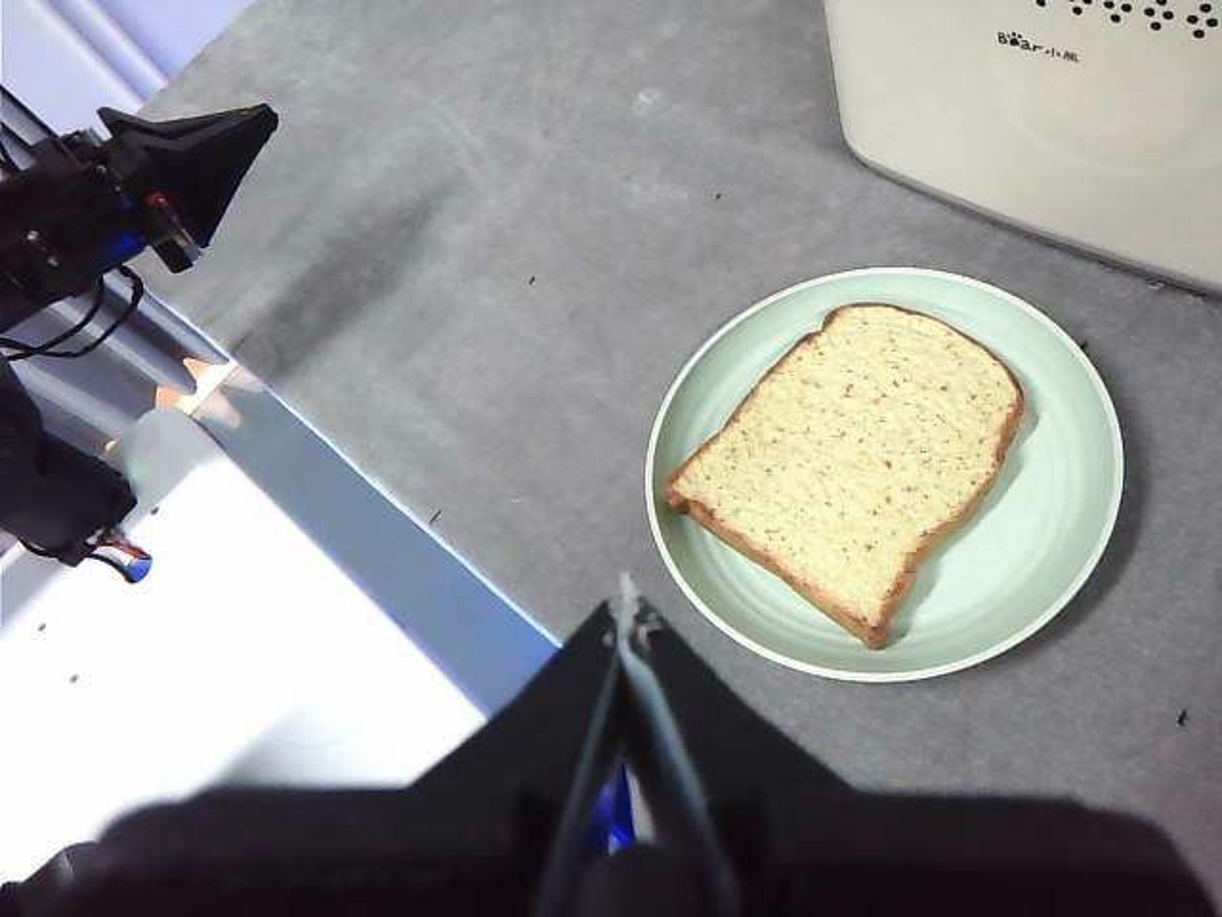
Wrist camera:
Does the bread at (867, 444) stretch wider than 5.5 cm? yes
